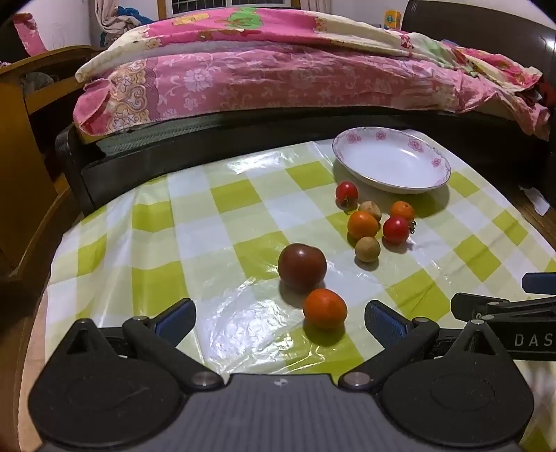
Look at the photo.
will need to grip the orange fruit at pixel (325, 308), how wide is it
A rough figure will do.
Maybe 4 centimeters.
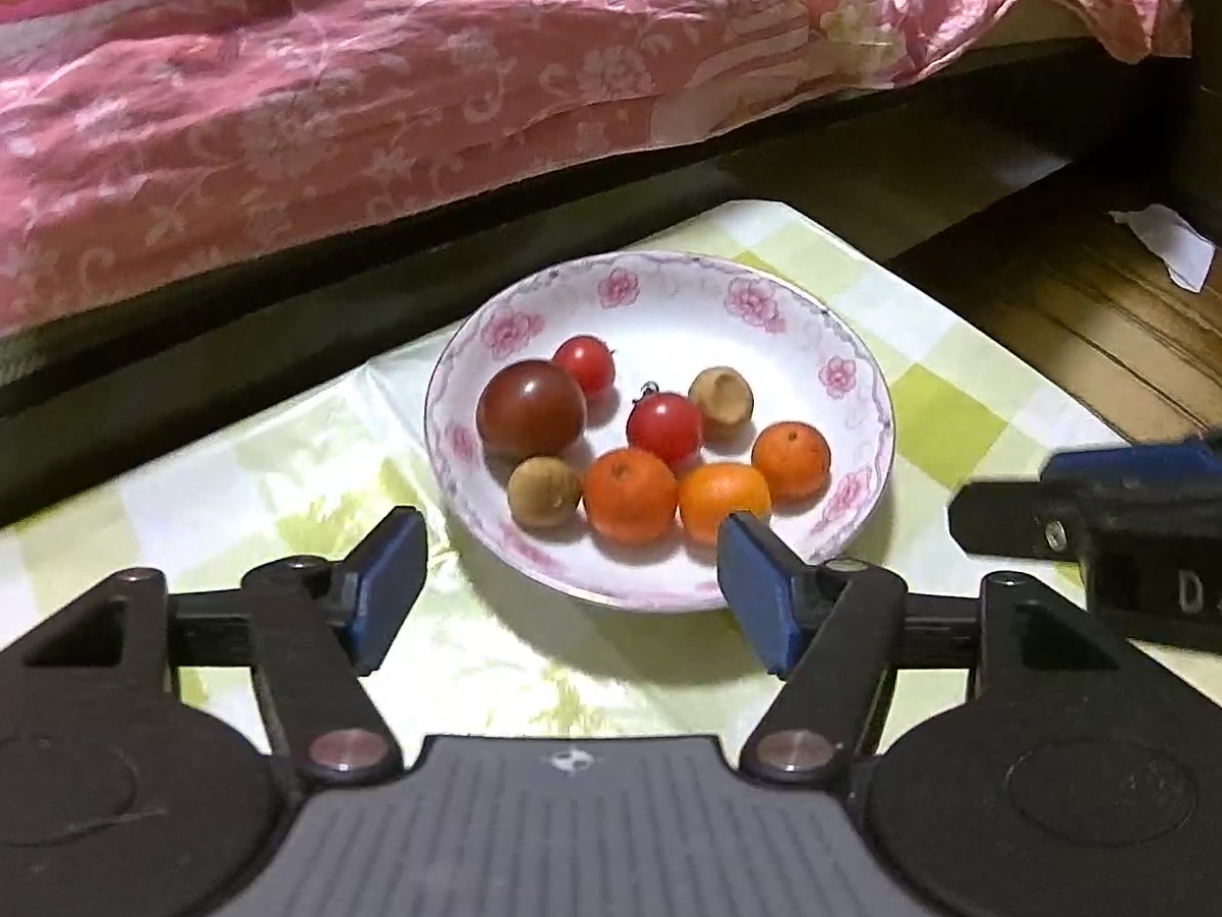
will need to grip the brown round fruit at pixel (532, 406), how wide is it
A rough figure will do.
Maybe 4 centimeters.
